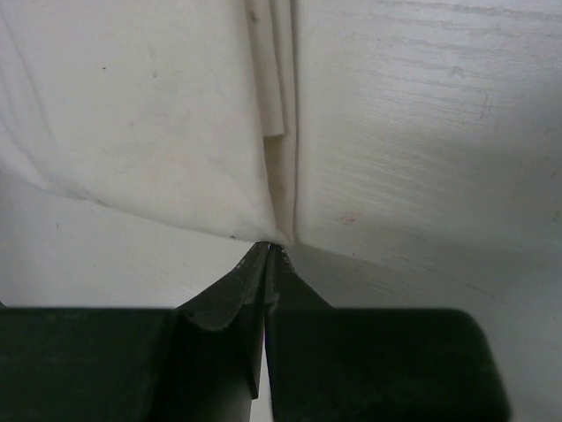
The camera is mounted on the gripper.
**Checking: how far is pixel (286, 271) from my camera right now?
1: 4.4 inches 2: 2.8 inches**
1

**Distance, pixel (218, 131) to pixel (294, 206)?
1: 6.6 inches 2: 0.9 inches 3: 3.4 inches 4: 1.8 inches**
4

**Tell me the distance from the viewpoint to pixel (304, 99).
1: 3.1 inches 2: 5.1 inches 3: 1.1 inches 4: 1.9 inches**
2

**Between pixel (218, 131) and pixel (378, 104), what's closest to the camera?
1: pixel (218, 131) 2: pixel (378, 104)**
2

